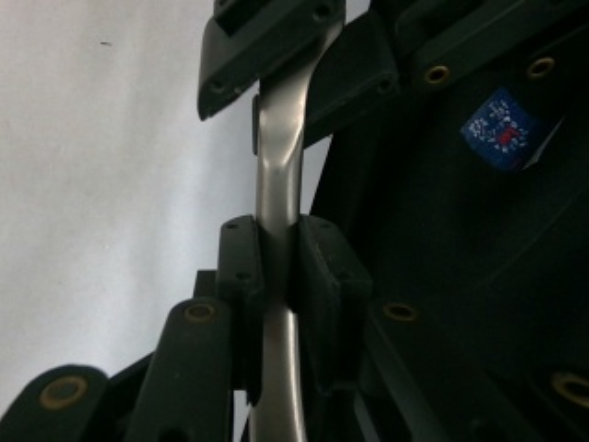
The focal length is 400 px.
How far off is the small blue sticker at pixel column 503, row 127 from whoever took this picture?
20.7 cm
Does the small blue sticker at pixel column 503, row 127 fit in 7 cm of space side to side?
yes
